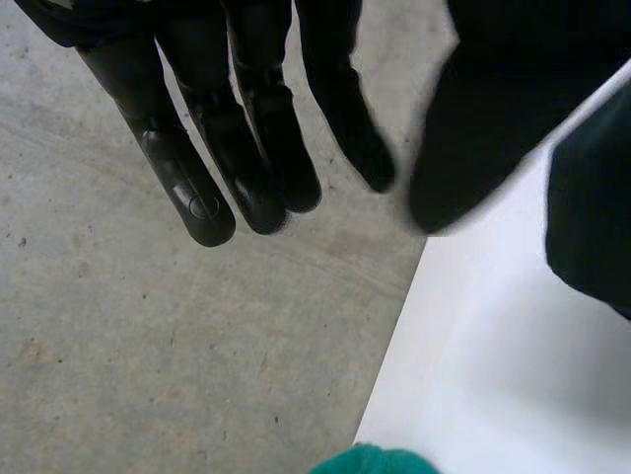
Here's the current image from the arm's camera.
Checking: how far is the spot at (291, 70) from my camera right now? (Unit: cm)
57.3 centimeters.
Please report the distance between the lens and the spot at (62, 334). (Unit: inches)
18.8 inches.
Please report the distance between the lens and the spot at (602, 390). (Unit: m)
0.163 meters.
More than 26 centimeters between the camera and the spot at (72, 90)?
Yes.
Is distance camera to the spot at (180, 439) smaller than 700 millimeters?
Yes.
